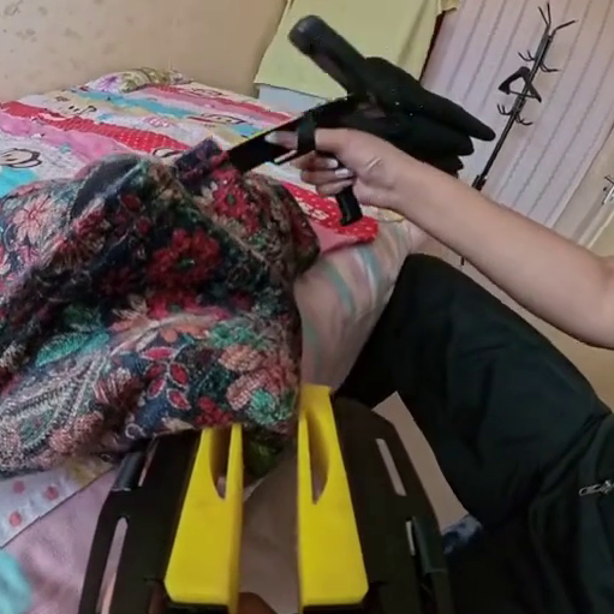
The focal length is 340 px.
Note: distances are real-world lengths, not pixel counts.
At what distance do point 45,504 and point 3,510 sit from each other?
32 mm

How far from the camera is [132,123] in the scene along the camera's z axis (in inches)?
35.66

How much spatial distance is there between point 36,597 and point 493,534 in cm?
55.3

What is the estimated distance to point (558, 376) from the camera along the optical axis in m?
0.42

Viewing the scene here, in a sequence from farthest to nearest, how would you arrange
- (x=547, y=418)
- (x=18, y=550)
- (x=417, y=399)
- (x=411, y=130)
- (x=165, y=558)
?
(x=411, y=130) > (x=417, y=399) > (x=547, y=418) > (x=18, y=550) > (x=165, y=558)

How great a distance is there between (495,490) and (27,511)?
21.86 inches

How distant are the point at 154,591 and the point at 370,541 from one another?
48mm

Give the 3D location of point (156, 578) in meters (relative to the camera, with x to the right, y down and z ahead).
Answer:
(-0.030, 0.053, 0.048)

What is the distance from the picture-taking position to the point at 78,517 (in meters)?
0.16

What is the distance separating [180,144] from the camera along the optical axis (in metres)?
0.79

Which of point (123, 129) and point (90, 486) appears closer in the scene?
point (90, 486)

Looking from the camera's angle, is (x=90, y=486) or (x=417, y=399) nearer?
(x=90, y=486)

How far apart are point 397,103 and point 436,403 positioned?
69.9 cm

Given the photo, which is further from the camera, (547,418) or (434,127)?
(434,127)

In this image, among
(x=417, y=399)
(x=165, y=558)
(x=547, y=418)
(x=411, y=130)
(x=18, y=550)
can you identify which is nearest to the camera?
(x=165, y=558)

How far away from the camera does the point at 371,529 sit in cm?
6.6

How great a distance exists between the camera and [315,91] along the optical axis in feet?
7.62

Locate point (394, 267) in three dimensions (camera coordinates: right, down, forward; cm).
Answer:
(16.3, -7.7, 63.6)

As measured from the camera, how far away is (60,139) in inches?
28.16

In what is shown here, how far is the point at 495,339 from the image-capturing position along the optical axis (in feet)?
1.66

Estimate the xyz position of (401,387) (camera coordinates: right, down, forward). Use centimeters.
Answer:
(17.4, 14.0, 59.4)

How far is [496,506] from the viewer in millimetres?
401

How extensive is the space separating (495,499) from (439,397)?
7.39 inches
